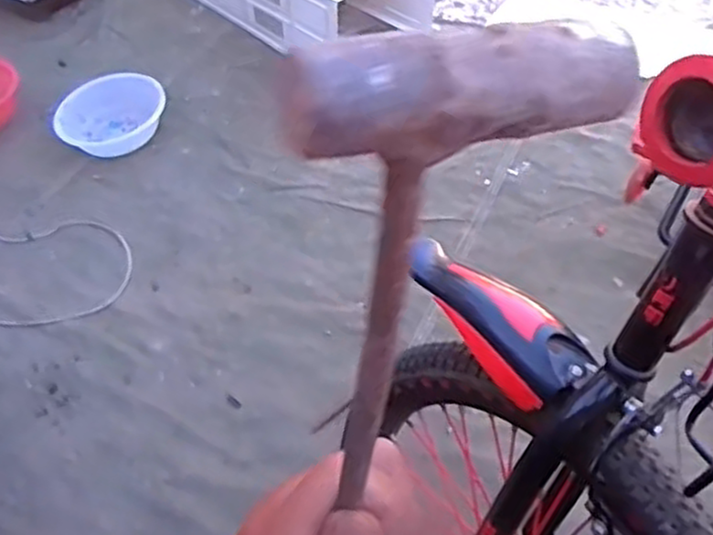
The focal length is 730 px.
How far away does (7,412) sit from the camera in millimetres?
1233

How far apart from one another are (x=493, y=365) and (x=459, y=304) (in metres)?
0.063

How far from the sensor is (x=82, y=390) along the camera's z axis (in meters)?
1.238

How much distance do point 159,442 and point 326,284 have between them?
397 mm

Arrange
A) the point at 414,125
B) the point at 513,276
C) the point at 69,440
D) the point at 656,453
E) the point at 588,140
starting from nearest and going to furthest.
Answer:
the point at 414,125, the point at 656,453, the point at 69,440, the point at 513,276, the point at 588,140

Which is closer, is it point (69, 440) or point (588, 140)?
point (69, 440)

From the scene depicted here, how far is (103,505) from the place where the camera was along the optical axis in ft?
3.760

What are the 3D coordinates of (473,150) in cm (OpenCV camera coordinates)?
(24.1, -24.4, 150.3)

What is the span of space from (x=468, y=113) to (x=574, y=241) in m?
1.292

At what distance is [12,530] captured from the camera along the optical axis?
116.0 cm

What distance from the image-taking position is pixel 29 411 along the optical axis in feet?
4.067

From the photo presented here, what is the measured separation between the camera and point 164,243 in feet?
5.119

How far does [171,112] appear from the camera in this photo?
5.576 ft

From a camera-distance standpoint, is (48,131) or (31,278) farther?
(48,131)

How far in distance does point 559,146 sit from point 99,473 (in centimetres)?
104.3

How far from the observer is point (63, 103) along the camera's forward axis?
1.698m

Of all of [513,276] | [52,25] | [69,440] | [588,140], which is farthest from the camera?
[52,25]

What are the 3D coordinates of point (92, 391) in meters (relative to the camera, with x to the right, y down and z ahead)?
(-0.439, 0.206, 1.210)

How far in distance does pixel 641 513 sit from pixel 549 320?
16.1 centimetres

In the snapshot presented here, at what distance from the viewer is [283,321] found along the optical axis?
1.339 metres

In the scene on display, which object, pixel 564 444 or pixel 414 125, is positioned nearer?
pixel 414 125

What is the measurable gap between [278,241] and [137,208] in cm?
34.7

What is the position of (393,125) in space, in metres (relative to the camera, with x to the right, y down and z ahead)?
(0.007, -0.026, 0.132)
